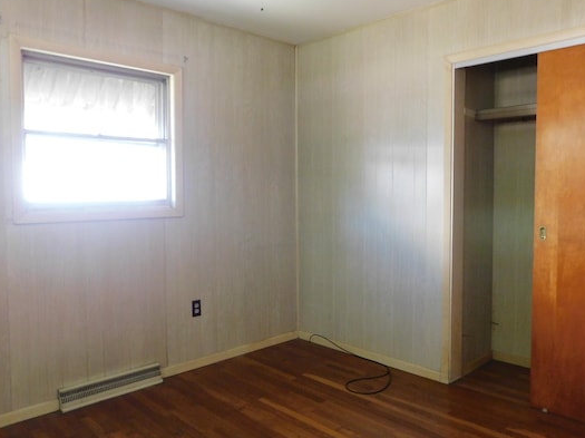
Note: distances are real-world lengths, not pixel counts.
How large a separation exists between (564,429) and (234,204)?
102 inches

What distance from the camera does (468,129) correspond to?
10.7 ft

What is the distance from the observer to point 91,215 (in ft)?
9.70

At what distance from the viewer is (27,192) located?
2756 millimetres

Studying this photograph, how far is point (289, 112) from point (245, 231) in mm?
1118

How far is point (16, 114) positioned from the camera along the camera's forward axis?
2.63m

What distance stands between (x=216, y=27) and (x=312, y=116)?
1.05 m

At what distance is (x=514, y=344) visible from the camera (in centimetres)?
357

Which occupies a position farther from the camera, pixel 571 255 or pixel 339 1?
pixel 339 1

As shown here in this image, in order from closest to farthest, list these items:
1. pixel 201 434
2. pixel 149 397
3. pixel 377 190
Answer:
pixel 201 434, pixel 149 397, pixel 377 190

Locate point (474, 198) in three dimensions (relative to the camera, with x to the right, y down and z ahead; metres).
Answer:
(1.32, -0.15, 3.39)

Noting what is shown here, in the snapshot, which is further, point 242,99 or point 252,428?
point 242,99

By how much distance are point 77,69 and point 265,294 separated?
218 centimetres

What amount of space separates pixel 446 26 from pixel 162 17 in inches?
75.8

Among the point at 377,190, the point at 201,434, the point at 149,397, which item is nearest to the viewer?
the point at 201,434

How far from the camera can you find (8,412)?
2.66 meters

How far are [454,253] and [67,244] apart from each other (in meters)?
2.48

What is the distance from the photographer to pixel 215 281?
3.60 metres

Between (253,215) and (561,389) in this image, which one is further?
(253,215)

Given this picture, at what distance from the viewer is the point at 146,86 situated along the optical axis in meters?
3.25

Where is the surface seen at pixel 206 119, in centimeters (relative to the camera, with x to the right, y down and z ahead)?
(-64, -74, 349)

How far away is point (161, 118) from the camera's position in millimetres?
3328

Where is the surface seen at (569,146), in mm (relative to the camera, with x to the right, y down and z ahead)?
(1541, -403, 2587)
